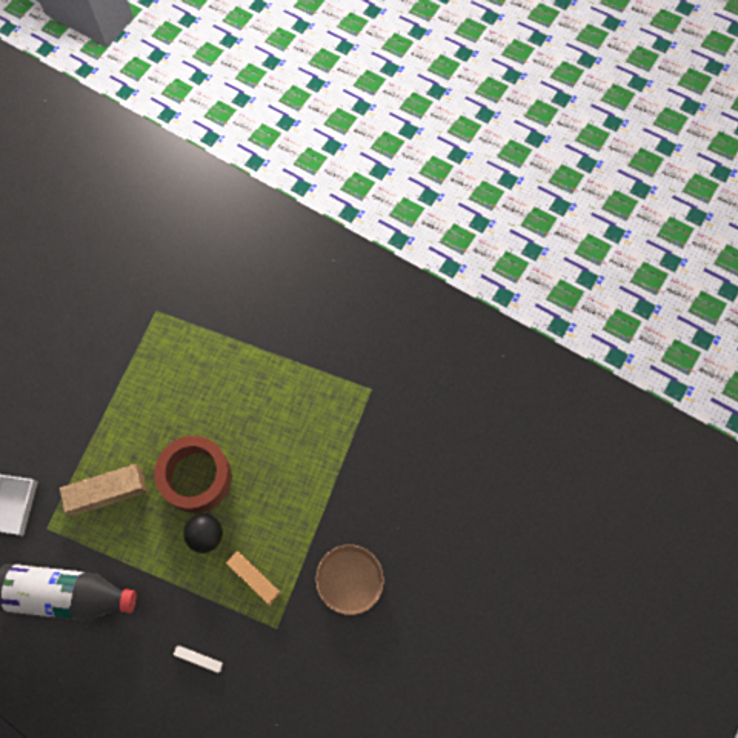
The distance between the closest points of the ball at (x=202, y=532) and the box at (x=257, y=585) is 2.5cm.
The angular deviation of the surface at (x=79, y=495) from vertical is 90 degrees.
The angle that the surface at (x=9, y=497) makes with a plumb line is 90 degrees.
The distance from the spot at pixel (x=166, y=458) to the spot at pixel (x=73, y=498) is 15.0cm.
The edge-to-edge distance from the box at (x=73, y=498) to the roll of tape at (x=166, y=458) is 2.4cm.
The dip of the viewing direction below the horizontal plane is 70 degrees.
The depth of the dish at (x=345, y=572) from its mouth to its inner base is 2.9cm.
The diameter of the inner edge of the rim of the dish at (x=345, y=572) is 9.2cm.
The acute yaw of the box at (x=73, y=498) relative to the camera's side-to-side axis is 19 degrees.
